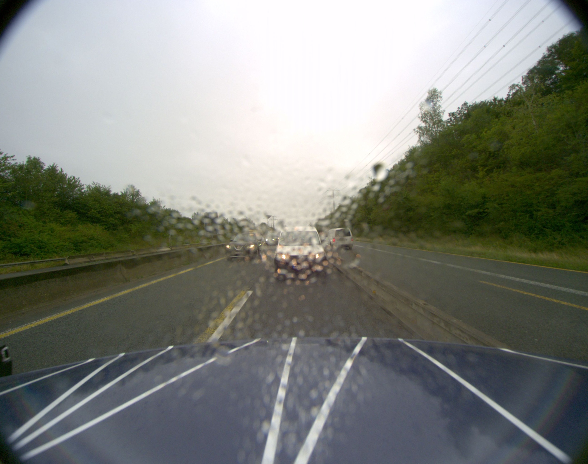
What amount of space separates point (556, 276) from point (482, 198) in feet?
36.3

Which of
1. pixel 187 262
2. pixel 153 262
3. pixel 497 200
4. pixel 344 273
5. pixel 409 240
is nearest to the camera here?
pixel 344 273

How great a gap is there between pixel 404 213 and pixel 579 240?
14843 mm

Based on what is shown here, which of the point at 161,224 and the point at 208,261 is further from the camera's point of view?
the point at 161,224

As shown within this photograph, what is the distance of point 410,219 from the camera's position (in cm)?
2347

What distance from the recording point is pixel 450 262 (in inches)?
375

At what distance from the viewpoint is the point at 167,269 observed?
9503 mm

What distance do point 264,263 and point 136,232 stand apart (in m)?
41.3

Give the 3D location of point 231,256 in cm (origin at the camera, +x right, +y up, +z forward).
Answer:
(-352, -124, 1146)

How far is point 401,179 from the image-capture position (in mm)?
38463

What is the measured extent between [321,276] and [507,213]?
513 inches

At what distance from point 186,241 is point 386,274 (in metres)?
52.5

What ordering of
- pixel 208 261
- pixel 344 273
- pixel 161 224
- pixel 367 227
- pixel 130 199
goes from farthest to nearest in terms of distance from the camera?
1. pixel 161 224
2. pixel 130 199
3. pixel 367 227
4. pixel 208 261
5. pixel 344 273

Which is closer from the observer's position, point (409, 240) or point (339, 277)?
point (339, 277)

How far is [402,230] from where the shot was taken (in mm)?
24228

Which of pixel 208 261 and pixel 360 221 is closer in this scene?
pixel 208 261

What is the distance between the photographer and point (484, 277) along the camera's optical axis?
22.0 feet

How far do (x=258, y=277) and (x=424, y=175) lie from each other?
2659 centimetres

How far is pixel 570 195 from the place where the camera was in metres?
10.1

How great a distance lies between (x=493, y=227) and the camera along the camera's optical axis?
13490 mm

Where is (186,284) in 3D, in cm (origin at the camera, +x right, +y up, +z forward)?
(-378, -175, 716)

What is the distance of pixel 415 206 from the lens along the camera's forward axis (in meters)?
23.0

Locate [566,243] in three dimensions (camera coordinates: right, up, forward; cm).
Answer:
(1208, -42, 919)
